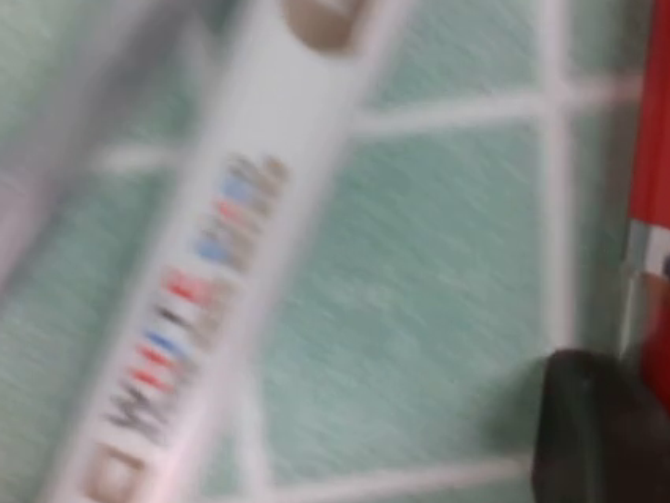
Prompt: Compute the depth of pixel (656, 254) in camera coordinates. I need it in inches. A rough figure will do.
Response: 4 inches

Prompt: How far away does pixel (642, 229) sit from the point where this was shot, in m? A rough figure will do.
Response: 0.11 meters

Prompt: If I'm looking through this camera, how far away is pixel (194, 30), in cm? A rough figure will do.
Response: 10 centimeters

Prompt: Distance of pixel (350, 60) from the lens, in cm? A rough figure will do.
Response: 10 centimeters

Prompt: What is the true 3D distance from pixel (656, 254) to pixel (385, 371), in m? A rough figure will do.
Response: 0.03 meters

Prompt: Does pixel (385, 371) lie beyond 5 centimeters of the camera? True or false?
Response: true

